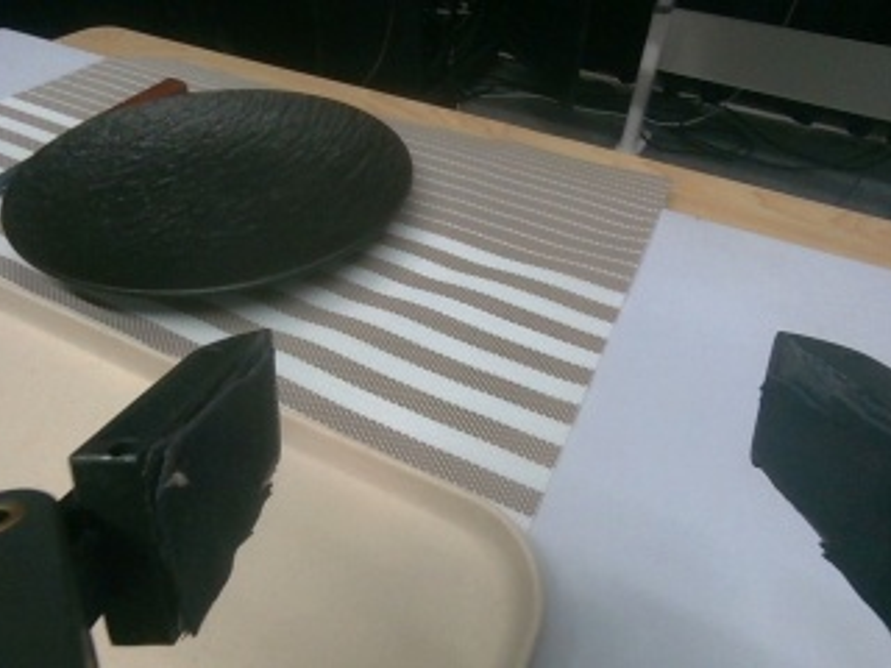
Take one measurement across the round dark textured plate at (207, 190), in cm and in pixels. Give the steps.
True span ≈ 20.3 cm
Edge pixels: (4, 214), (411, 169)
Span in pixels = √((411 - 4)² + (214 - 169)²) = 409 px
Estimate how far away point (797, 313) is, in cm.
30.1
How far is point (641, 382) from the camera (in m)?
0.26
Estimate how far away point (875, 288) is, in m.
0.32
